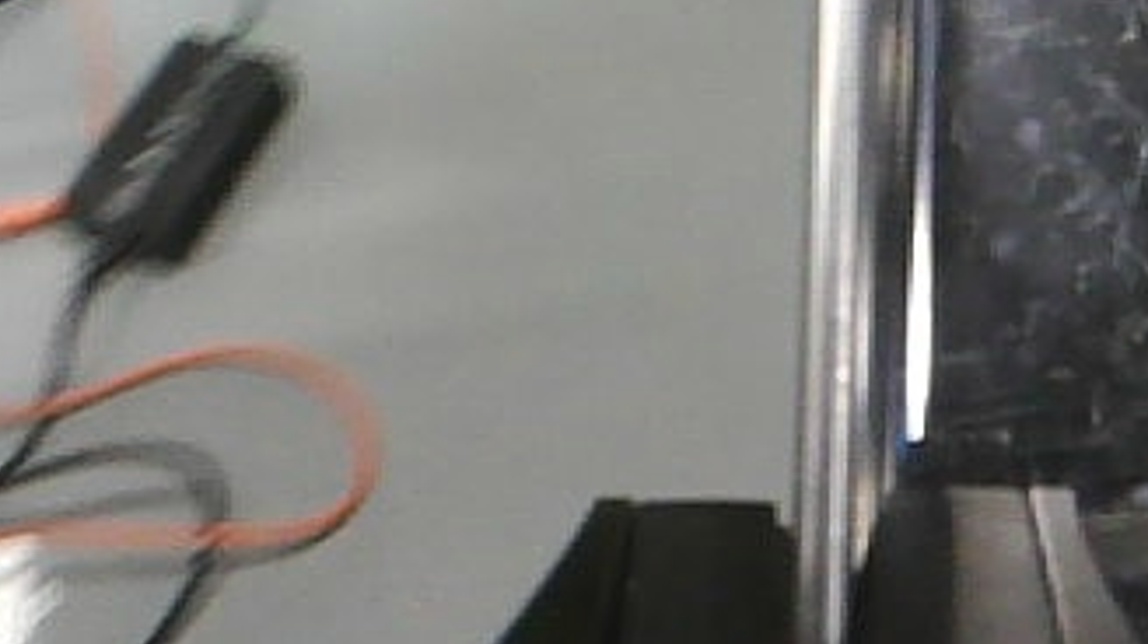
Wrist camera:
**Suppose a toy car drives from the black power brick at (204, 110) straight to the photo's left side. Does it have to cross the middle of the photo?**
No.

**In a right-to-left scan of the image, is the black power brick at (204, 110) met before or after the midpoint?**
After.

